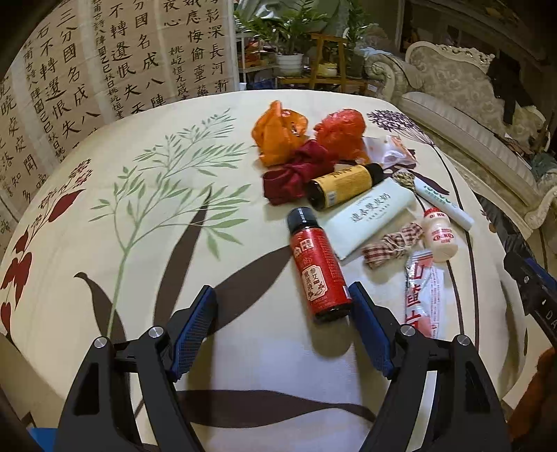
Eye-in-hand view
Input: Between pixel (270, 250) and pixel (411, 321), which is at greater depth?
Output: Pixel (270, 250).
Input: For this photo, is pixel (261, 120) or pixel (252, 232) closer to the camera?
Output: Pixel (252, 232).
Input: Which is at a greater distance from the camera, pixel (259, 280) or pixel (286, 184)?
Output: Pixel (286, 184).
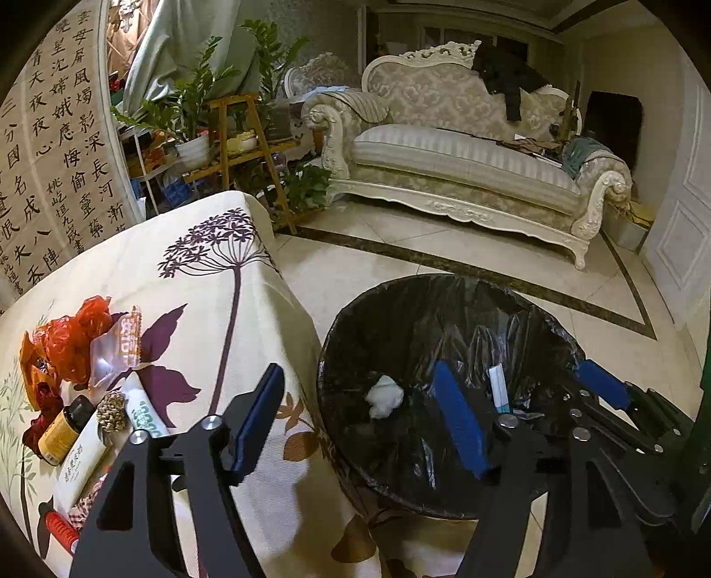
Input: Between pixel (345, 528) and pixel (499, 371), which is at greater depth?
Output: Pixel (499, 371).
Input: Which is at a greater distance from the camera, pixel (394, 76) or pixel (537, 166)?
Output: Pixel (394, 76).
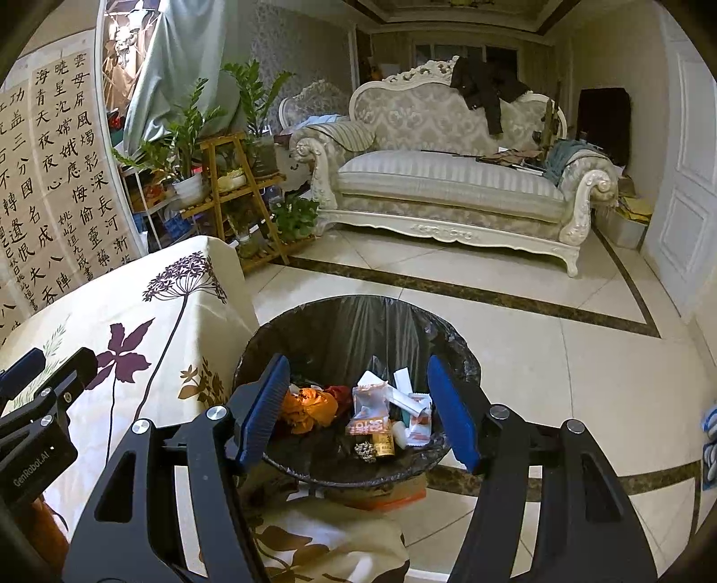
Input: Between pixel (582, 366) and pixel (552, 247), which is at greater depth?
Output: Pixel (552, 247).
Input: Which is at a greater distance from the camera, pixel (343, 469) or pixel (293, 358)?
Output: Pixel (293, 358).
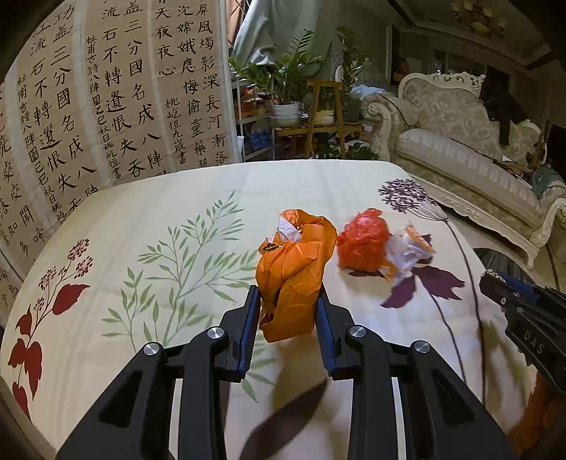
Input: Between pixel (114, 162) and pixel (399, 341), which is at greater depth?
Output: Pixel (114, 162).
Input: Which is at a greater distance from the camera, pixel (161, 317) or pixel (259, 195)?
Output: Pixel (259, 195).
